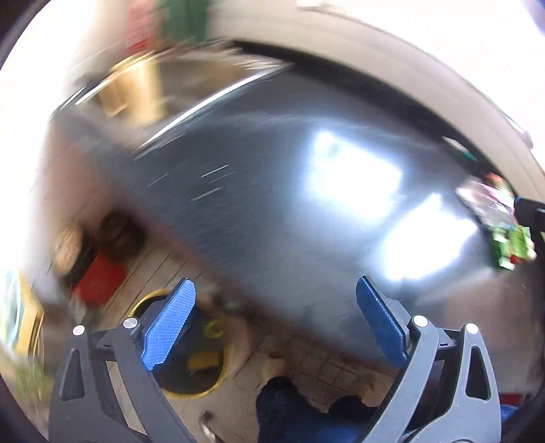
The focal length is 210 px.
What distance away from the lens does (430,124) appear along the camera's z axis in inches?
14.28

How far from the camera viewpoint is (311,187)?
0.22 meters

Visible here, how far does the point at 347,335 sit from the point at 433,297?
11.5cm

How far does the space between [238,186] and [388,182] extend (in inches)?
7.37

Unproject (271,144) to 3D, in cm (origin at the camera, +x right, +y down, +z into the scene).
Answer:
(-0.2, -9.6, 25.0)

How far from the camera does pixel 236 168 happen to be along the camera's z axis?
8.86 inches

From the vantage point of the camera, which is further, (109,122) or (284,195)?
(109,122)

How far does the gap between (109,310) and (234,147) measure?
1.08m

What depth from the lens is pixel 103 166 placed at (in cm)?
21.6

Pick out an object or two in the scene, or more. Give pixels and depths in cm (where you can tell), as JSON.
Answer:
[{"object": "yellow-rimmed bin", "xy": [223, 375]}, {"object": "red box", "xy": [99, 279], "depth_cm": 66.9}, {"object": "dark table", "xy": [273, 187], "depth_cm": 21.6}]

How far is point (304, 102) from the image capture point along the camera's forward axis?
314 millimetres

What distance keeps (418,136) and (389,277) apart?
32.0 centimetres

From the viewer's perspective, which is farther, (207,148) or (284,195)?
(207,148)

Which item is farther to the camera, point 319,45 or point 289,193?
point 319,45

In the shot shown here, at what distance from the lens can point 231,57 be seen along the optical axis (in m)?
0.41

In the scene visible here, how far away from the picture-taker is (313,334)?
5.90 inches

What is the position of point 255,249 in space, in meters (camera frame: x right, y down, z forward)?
(-0.015, 0.024, 0.182)

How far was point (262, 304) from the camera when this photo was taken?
0.16 meters
